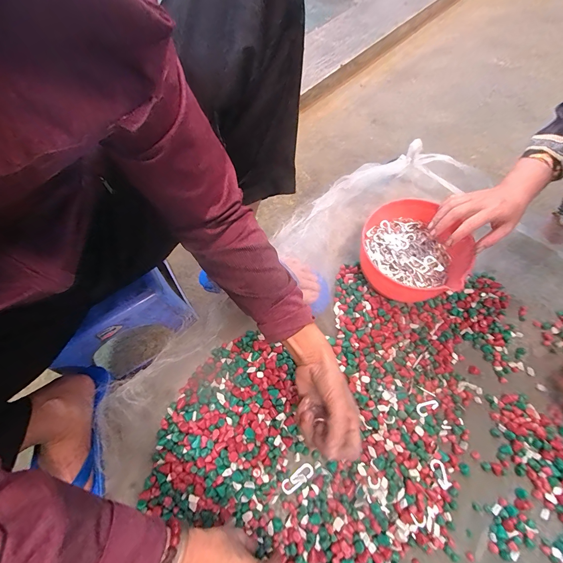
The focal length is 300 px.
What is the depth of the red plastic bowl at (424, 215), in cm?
55.7
